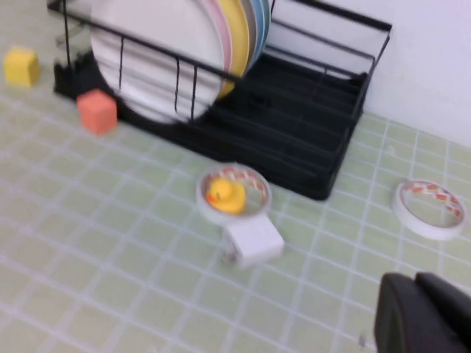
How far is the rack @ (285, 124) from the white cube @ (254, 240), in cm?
23 cm

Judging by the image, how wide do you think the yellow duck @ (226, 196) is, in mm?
48 mm

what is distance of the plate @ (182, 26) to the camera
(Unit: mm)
559 mm

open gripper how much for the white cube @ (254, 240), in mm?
56 mm

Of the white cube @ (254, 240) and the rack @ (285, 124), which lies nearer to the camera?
the white cube

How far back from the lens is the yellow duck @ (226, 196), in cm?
51 cm

